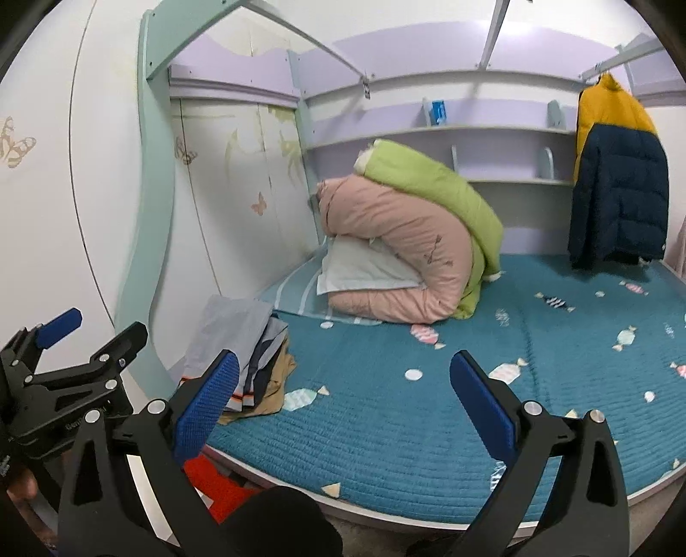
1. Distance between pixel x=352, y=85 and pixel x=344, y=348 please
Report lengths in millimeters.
1196 millimetres
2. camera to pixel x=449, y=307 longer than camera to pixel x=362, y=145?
no
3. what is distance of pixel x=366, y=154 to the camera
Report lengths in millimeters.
About 796 millimetres from the camera.
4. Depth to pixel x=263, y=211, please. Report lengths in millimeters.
It's roughly 1019 millimetres from the lens.
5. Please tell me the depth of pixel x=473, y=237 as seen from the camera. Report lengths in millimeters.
It's about 754 millimetres away.
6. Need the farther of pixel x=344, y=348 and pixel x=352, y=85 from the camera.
I'd go with pixel x=352, y=85.
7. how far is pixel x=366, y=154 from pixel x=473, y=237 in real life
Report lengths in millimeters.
Around 434 millimetres.
